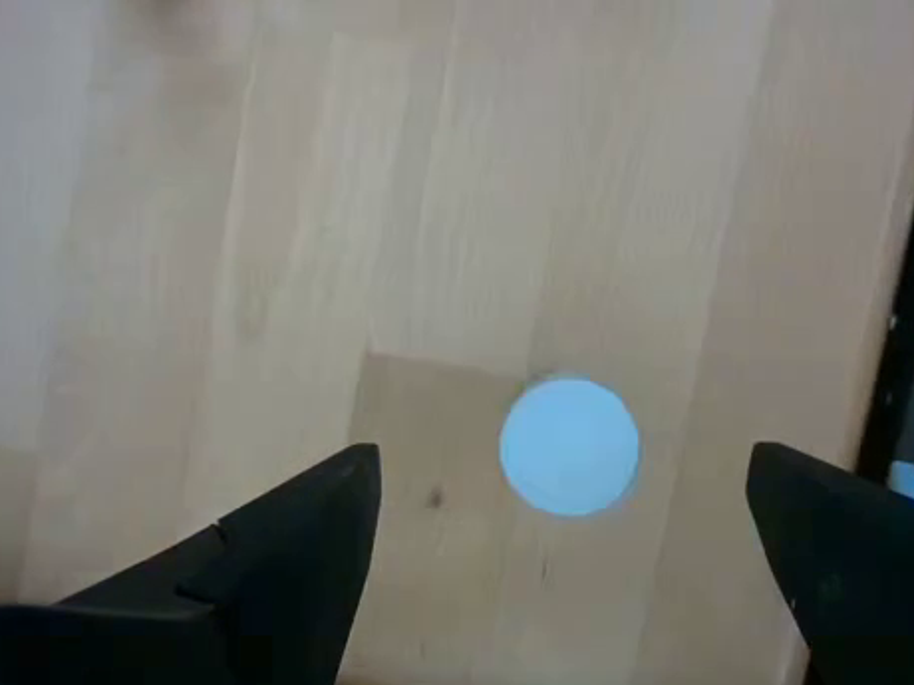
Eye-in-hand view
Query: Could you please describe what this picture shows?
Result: The picture shows a round, light blue object on a pale wooden surface, viewed from above between two dark gripper jaws.
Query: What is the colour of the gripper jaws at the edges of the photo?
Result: Black.
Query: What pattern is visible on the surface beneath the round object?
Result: Wood grain in strips.
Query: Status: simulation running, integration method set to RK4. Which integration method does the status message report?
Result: The reported integration method is RK4.
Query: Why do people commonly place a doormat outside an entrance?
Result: People place a doormat there so that dirt and moisture can be wiped from shoes before entering.
Query: sideways offset the point at pixel (569, 441) vs gripper
Give it in centimeters.
Result: 0.3 to the right
